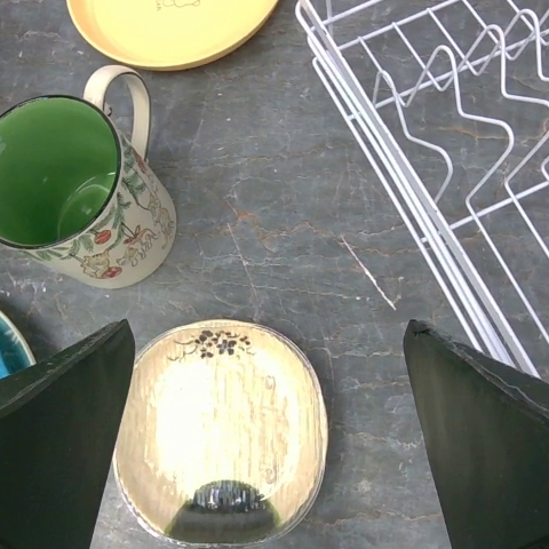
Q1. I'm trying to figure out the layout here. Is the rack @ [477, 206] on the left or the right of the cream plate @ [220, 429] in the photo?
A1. right

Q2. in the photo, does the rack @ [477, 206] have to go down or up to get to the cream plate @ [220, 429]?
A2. down

